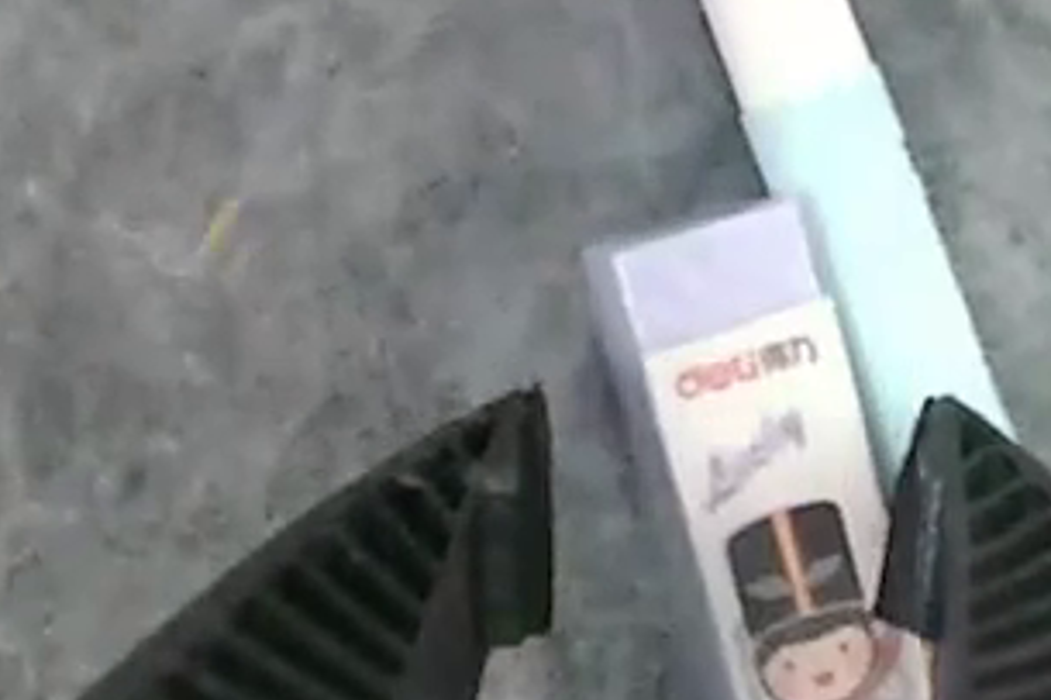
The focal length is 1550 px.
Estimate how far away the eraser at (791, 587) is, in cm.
14.0
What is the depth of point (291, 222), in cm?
13.1
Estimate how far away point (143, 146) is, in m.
0.13
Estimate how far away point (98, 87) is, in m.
0.13
